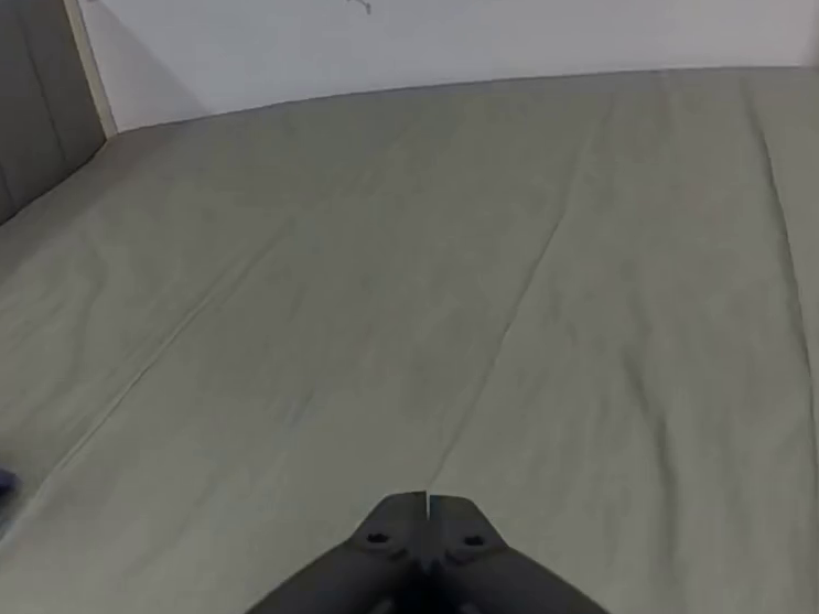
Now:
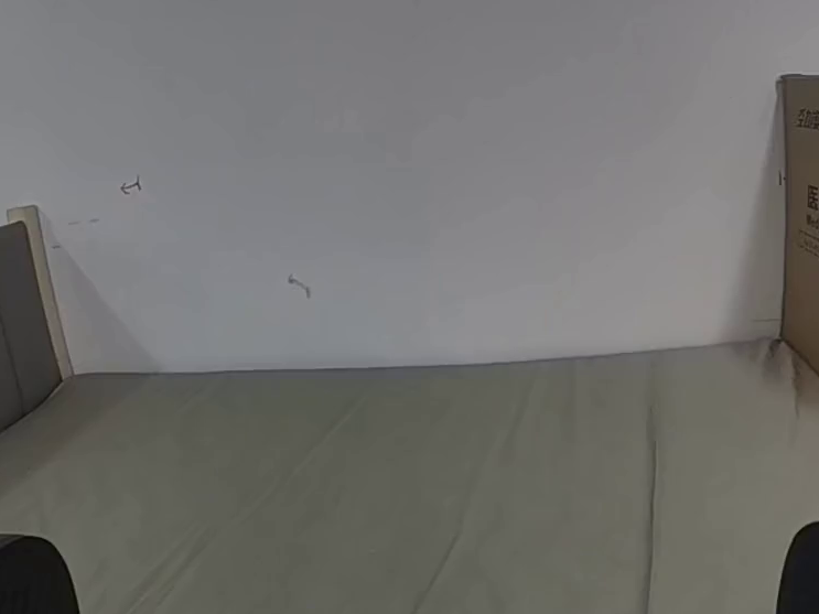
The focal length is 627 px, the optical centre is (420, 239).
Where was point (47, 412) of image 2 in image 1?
[92, 168]
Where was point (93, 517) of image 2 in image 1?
[146, 239]
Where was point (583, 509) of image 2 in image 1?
[698, 186]
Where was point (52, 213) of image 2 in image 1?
out of view
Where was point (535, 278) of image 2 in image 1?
out of view
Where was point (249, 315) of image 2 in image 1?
[305, 41]
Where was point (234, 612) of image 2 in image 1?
[313, 299]
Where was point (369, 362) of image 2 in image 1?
[437, 81]
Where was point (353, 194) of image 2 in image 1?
out of view
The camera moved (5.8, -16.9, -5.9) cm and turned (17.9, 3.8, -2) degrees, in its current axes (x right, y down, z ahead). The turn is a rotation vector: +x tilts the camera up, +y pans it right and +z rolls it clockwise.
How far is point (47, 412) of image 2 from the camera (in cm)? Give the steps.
Match in image 1: (92, 168)
Lens distortion: too large to triangulate
Depth ≈ 105.5 cm
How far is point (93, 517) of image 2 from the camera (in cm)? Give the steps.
Match in image 1: (146, 239)
Lens distortion: too large to triangulate
Depth ≈ 71.6 cm
